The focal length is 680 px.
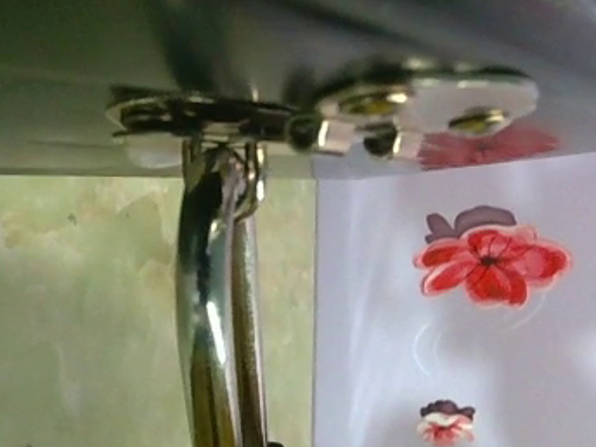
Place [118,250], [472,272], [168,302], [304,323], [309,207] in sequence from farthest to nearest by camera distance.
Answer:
[472,272]
[309,207]
[304,323]
[168,302]
[118,250]

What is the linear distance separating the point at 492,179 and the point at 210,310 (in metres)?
0.57

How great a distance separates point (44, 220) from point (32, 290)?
0.02 metres

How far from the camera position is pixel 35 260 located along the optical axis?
0.19 m

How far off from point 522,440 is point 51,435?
439mm

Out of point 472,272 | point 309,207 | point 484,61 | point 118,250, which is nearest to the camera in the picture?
point 484,61

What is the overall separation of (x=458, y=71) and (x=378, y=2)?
0.044 ft

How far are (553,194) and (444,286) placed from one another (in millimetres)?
118

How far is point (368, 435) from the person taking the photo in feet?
1.85

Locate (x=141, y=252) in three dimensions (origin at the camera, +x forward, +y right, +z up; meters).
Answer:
(0.258, -0.060, -0.011)

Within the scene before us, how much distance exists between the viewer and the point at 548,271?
1.877 feet

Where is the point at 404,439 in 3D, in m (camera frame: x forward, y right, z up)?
(0.557, 0.087, -0.177)

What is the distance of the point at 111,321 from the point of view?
0.762ft

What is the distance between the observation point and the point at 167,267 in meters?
0.28

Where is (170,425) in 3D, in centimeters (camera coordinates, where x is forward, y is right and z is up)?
(27.1, -5.2, -8.3)

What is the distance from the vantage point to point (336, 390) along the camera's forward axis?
0.58m

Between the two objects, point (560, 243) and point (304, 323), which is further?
point (560, 243)

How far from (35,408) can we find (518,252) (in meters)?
0.47

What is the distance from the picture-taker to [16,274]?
183mm

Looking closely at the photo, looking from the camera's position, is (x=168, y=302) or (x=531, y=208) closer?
(x=168, y=302)

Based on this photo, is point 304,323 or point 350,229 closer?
point 304,323

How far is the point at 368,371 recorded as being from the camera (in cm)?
58.0

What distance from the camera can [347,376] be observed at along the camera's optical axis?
58.3 cm
